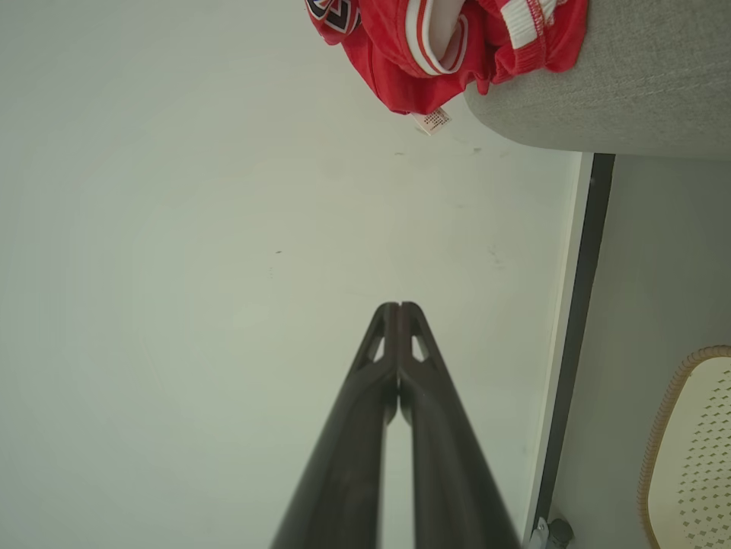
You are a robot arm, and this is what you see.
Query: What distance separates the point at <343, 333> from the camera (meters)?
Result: Measured from the camera, the point at <343, 333> is 0.71 m away.
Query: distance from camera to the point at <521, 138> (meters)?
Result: Measured from the camera, the point at <521, 138> is 0.39 m away.
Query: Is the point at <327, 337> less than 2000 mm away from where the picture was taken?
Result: yep
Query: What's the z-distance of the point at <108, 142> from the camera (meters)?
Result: The distance from the camera to the point at <108, 142> is 0.60 m.
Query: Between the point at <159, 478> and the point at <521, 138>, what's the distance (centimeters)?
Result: The actual distance between the point at <159, 478> and the point at <521, 138> is close to 97 cm.
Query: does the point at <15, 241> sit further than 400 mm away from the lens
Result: yep
